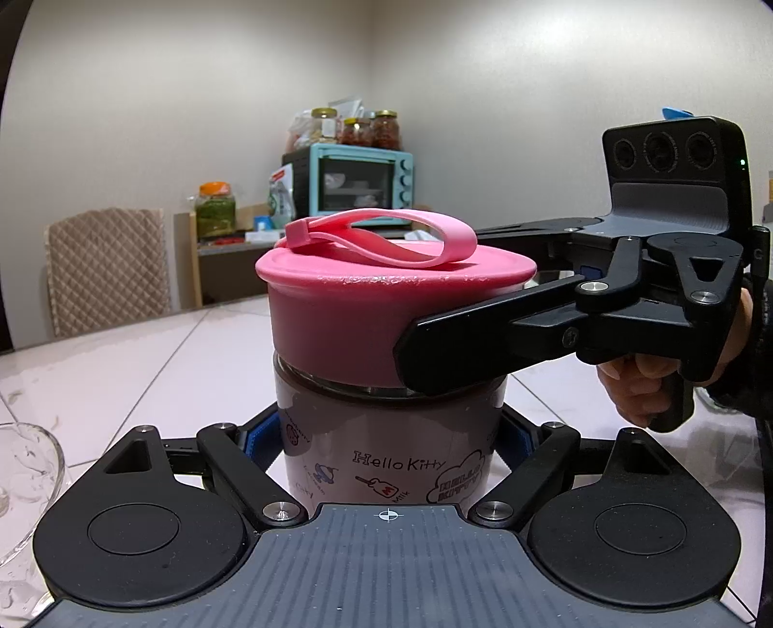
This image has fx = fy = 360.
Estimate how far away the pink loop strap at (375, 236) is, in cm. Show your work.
Physical size ~ 5.8 cm
Endpoints: (285, 231), (477, 242)
Apparent size = sqrt((477 - 285)**2 + (242 - 231)**2) = 192 px
Depth = focal length * physical size / apparent size = 360 * 5.8 / 192 = 10.9 cm
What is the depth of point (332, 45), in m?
1.259
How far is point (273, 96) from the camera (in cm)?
118.6
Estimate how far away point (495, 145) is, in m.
1.081
